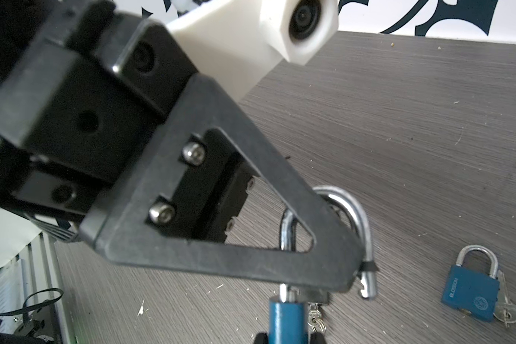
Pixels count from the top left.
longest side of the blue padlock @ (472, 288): 6.2 centimeters
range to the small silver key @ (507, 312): 21.3 centimeters
